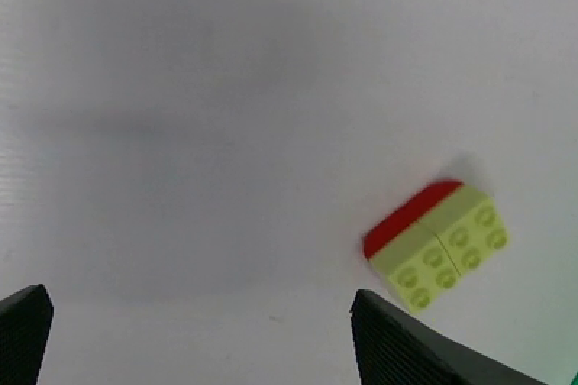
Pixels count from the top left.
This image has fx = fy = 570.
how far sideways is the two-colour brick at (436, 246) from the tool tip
right by 109 millimeters

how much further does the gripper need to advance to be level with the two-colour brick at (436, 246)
about 88 millimeters

